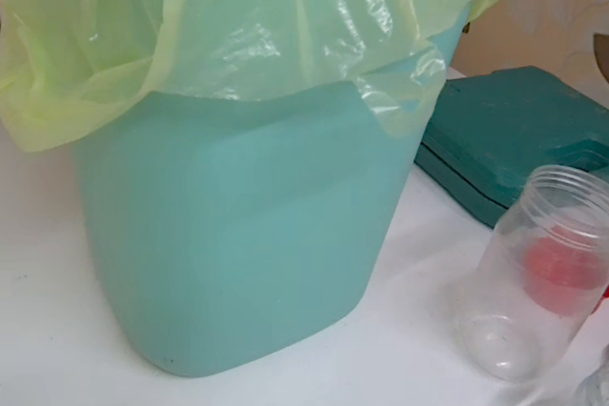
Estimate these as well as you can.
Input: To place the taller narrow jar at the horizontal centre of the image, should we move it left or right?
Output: Left.
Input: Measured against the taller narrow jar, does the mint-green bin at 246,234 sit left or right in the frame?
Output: Left.
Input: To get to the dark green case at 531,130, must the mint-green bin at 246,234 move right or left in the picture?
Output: Right.
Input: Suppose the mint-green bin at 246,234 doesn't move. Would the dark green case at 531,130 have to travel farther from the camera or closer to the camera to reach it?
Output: Closer.
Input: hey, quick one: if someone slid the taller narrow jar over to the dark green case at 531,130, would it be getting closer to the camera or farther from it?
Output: Farther.
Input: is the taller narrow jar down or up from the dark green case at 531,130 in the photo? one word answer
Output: Down.
